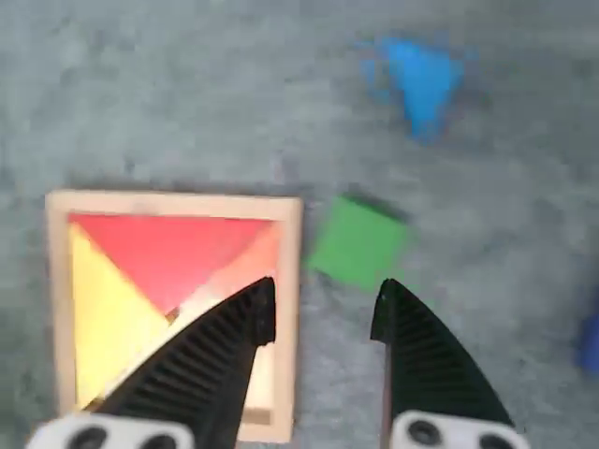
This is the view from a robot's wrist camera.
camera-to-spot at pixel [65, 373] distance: 216 millimetres.
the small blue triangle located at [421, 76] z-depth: 173 millimetres.
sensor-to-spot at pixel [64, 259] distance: 207 millimetres.
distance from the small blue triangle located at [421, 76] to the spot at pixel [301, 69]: 51 millimetres.
